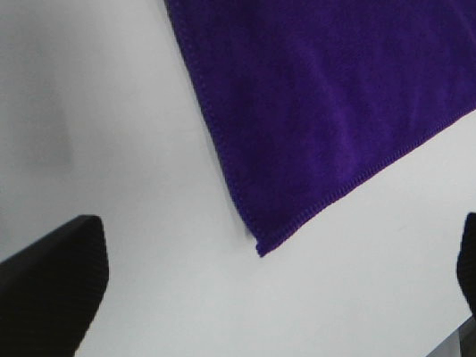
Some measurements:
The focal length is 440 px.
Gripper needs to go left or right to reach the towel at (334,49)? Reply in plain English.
Relative to the gripper, the towel at (334,49) is on the right.
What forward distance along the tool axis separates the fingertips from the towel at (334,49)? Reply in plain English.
The remaining forward travel before the fingers are even with the towel at (334,49) is 11.0 cm.
